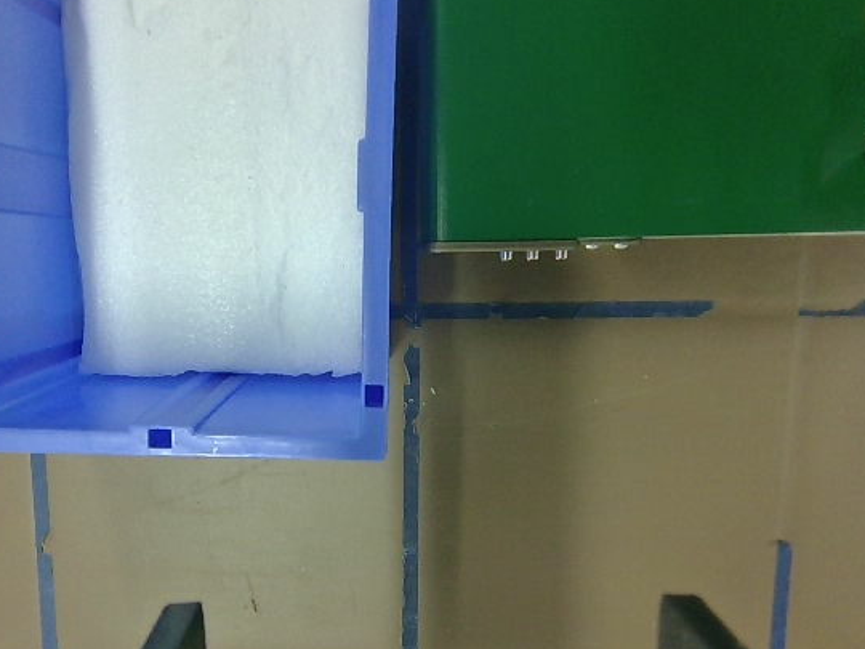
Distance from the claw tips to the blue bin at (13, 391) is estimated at 11.4 in.
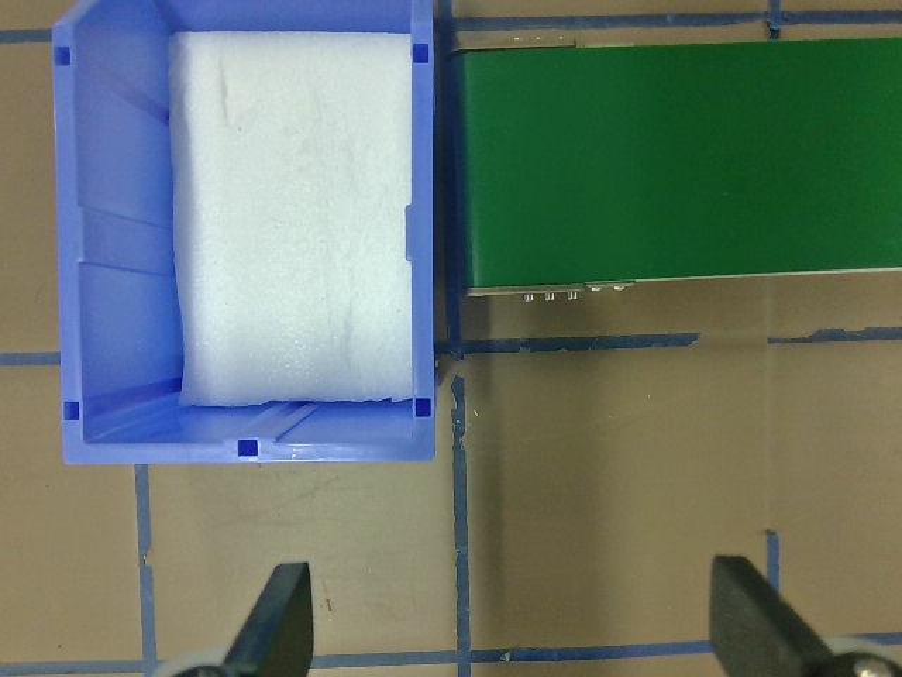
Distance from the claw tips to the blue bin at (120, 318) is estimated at 12.8 in.
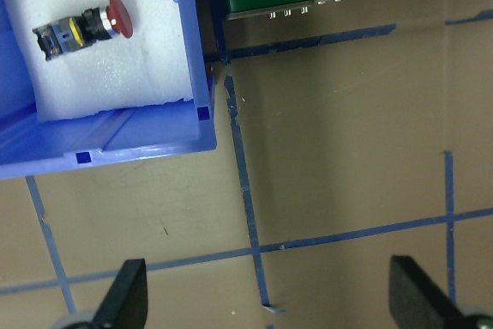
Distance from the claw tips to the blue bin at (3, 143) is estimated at 11.2 in.
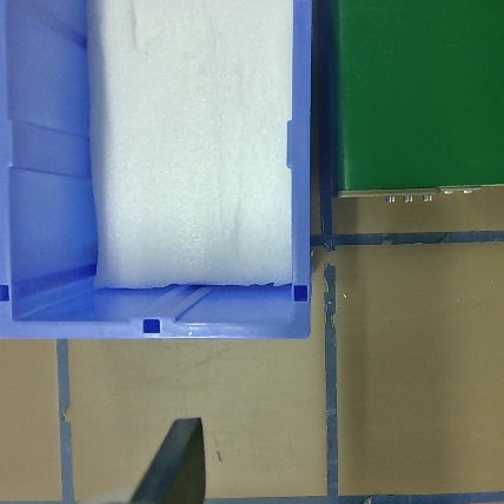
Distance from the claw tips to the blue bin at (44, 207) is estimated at 12.5 in.
